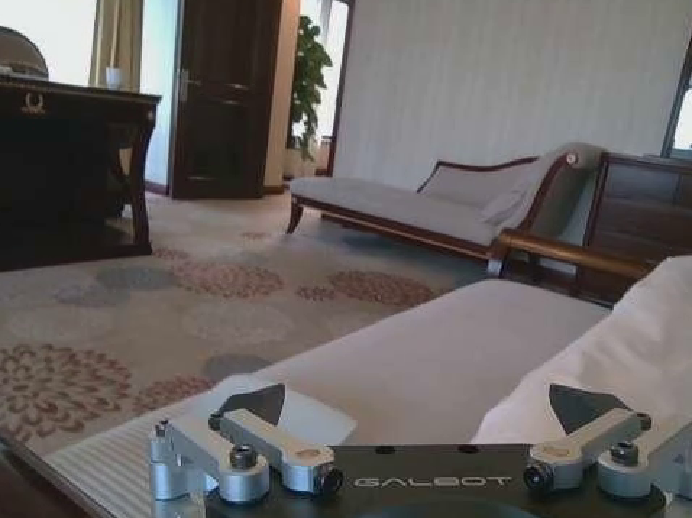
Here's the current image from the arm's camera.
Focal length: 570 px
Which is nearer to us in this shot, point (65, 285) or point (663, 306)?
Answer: point (663, 306)
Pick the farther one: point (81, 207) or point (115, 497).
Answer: point (81, 207)
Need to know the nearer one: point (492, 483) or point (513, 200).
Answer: point (492, 483)
